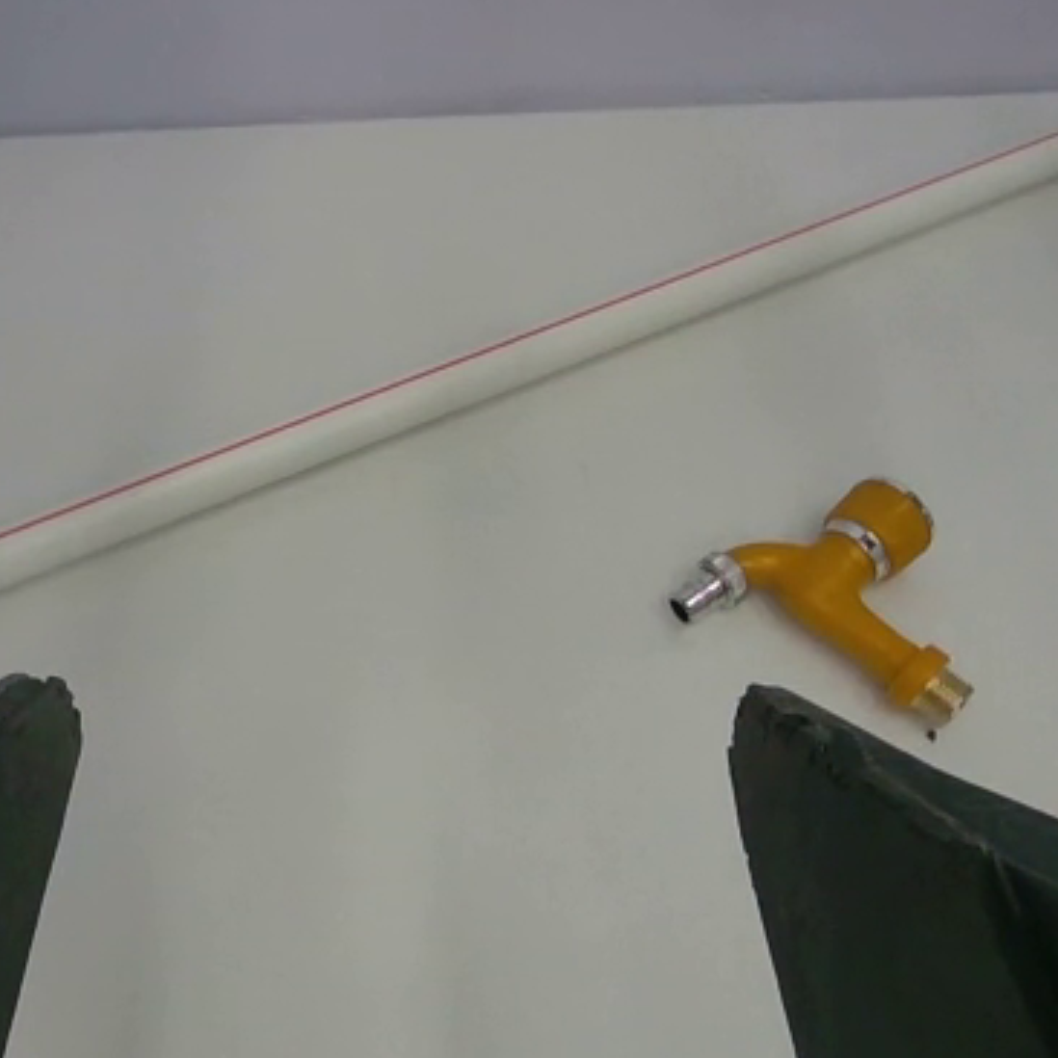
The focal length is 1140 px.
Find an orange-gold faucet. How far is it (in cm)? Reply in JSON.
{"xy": [874, 530], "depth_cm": 45.3}
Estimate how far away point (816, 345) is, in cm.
56.4
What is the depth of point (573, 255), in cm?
61.1
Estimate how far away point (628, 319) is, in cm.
55.9
